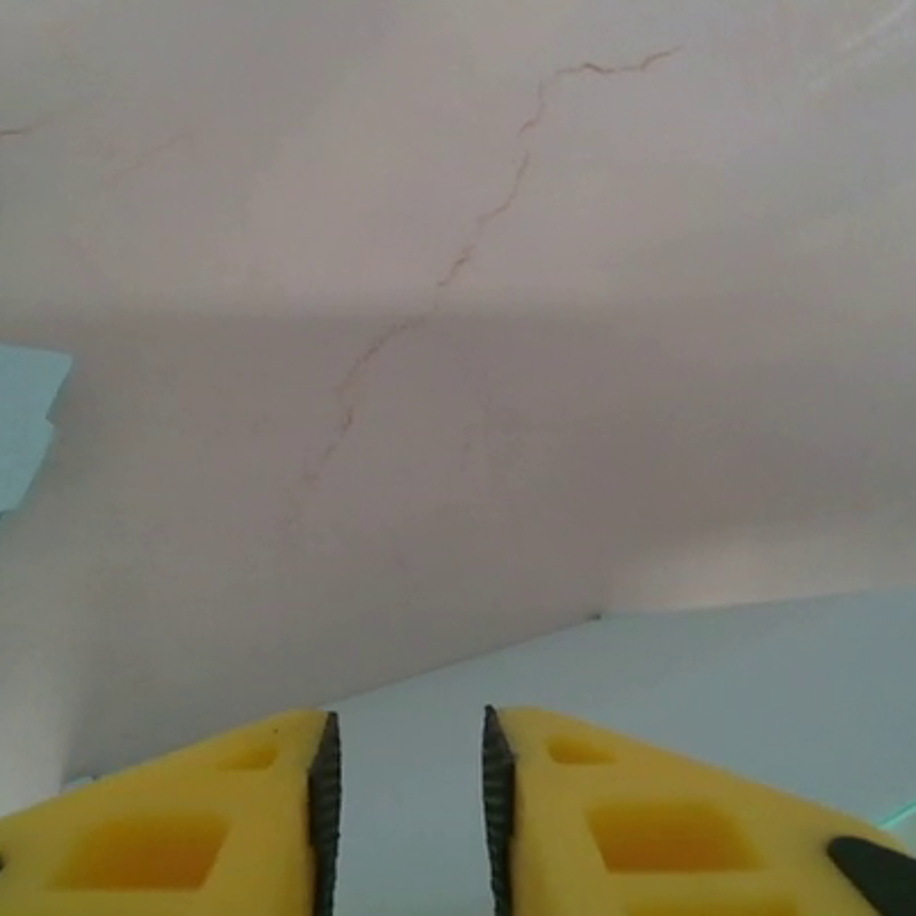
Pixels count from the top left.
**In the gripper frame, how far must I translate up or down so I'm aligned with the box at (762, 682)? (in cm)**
You'd move 3.7 cm down.

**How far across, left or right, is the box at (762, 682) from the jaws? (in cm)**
That's 6.1 cm to the right.

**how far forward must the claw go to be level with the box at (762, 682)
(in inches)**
The box at (762, 682): 2.0 in.

